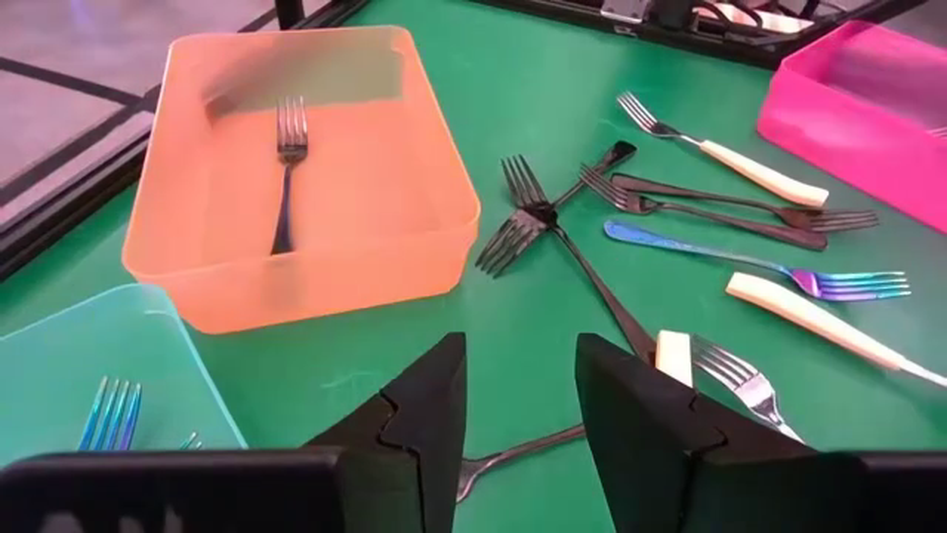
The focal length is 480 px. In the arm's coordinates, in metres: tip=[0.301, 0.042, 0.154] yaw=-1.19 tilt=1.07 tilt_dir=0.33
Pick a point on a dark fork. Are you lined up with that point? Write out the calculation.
Dark fork: at (637, 205)
Spot straight below the gripper: (471, 528)
Gap right in the picture ≈ 0.132 m
Gap up in the picture ≈ 0.236 m
Picture right, in the arm's axes = (cos(yaw), sin(yaw)) = (cos(-1.19), sin(-1.19)) = (0.372, -0.928)
Picture up, in the arm's axes = (-sin(yaw), cos(yaw)) = (0.928, 0.372)
Move = gap right × picture right + gap up × picture up = 0.132 × (0.372, -0.928) + 0.236 × (0.928, 0.372) = (0.268, -0.035) m
Target = tip + move = (0.301, 0.042) + (0.268, -0.035) = (0.569, 0.007) m
Distance to move = √(0.268² + (-0.035)²) = 0.270 m
Lined up (within 0.02 m)? 0.270 ≥ 0.02, so no
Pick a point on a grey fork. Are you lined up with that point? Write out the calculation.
Grey fork: at (290, 108)
Spot straight below the gripper: (471, 528)
Gap right in the picture ≈ -0.164 m
Gap up in the picture ≈ 0.330 m
Picture right, in the arm's axes = (cos(yaw), sin(yaw)) = (cos(-1.19), sin(-1.19)) = (0.372, -0.928)
Picture up, in the arm's axes = (-sin(yaw), cos(yaw)) = (0.928, 0.372)
Move = gap right × picture right + gap up × picture up = -0.164 × (0.372, -0.928) + 0.330 × (0.928, 0.372) = (0.245, 0.275) m
Target = tip + move = (0.301, 0.042) + (0.245, 0.275) = (0.546, 0.317) m
Distance to move = √(0.245² + 0.275²) = 0.368 m
Lined up (within 0.02 m)? 0.368 ≥ 0.02, so no
